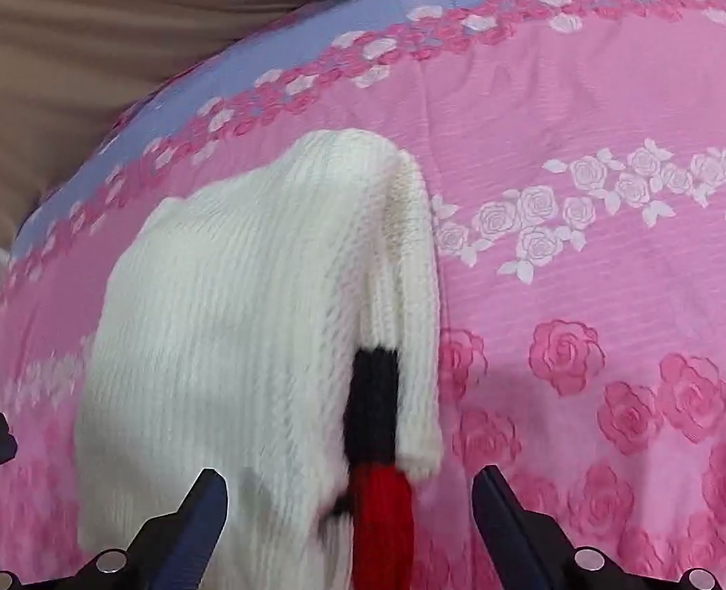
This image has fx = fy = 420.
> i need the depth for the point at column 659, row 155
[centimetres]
20.0 centimetres
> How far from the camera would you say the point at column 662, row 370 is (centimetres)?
15.2 centimetres
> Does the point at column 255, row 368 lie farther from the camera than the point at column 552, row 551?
yes
